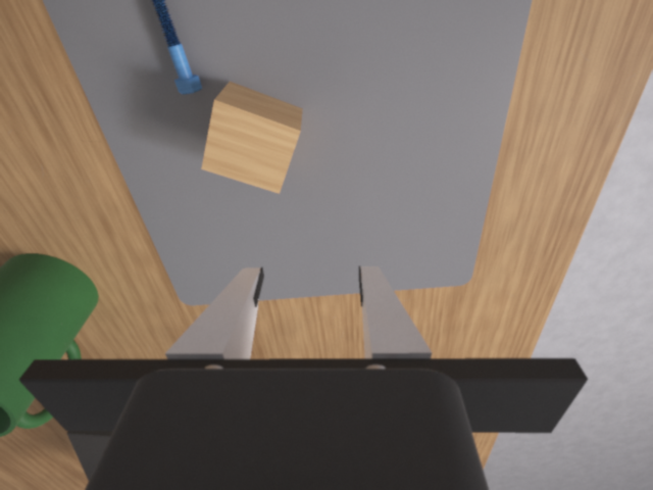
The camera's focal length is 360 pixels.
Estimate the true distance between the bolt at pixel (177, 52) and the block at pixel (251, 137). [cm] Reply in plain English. The estimated distance from the block at pixel (251, 137) to the bolt at pixel (177, 52) is 6.3 cm.
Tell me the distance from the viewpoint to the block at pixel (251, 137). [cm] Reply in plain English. In this image, the depth of the block at pixel (251, 137) is roughly 19.5 cm.
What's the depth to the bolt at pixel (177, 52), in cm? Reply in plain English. The bolt at pixel (177, 52) is at a depth of 19.7 cm.
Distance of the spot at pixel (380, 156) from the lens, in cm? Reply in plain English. Seen from the camera, the spot at pixel (380, 156) lies at a depth of 24.6 cm.
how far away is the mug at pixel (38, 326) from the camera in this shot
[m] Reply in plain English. Looking through the camera, the mug at pixel (38, 326) is about 0.254 m away.
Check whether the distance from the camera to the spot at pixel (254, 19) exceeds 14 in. no
